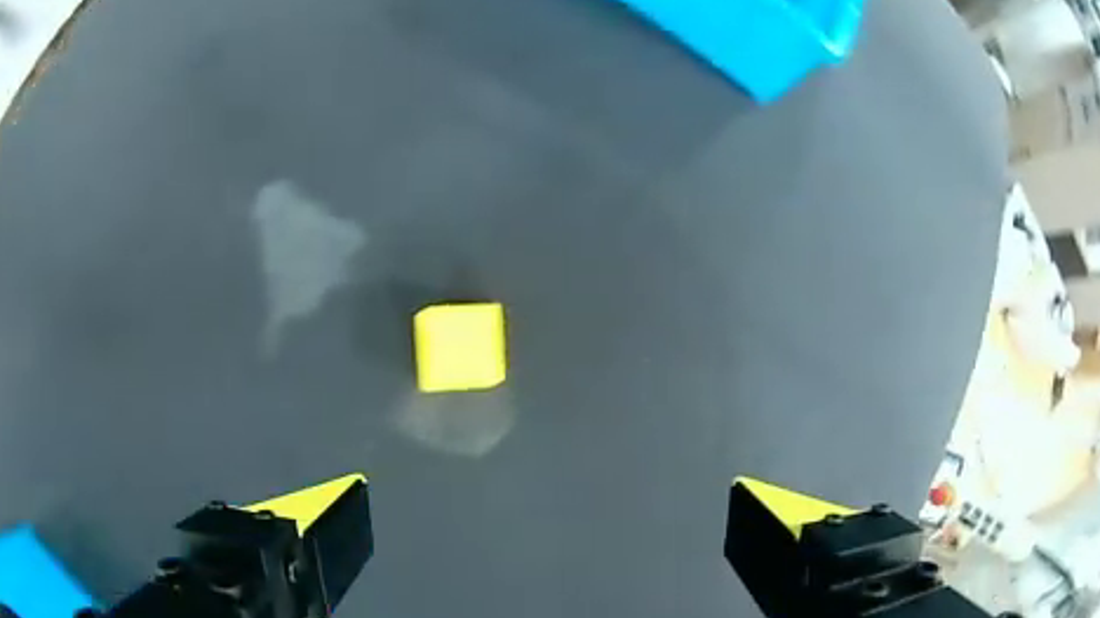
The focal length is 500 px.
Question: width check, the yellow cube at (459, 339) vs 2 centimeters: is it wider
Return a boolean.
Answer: true

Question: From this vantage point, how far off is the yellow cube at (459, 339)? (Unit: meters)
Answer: Approximately 0.183 meters.

